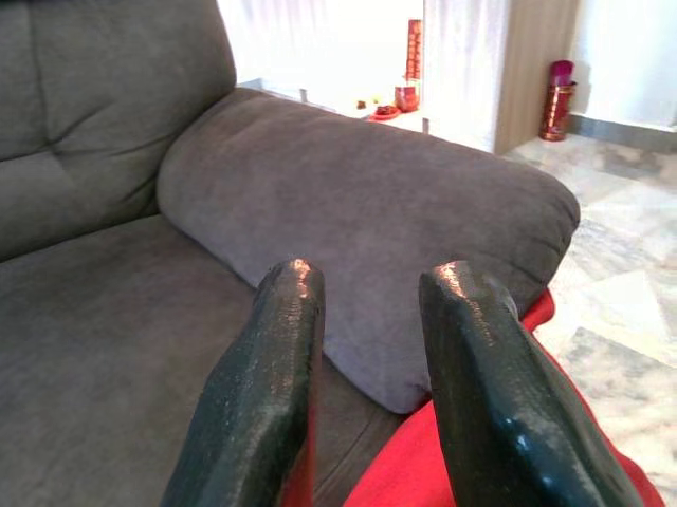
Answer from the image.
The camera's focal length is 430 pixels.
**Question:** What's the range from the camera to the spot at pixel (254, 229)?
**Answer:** 484 mm

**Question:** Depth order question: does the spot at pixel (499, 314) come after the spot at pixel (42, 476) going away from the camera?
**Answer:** no

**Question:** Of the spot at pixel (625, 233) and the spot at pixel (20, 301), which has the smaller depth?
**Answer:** the spot at pixel (20, 301)

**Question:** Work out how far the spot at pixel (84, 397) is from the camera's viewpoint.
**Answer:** 375 mm

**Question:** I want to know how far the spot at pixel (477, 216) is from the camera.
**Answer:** 362 mm

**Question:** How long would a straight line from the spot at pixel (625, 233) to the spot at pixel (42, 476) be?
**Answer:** 1459 mm

